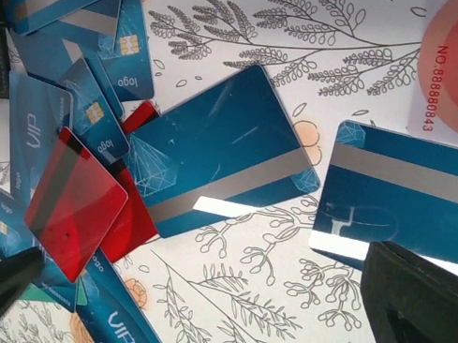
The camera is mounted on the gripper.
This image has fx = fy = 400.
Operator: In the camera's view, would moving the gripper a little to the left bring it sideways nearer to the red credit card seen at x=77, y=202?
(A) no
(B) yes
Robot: (B) yes
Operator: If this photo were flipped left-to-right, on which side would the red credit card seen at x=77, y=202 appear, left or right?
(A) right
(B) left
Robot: (A) right
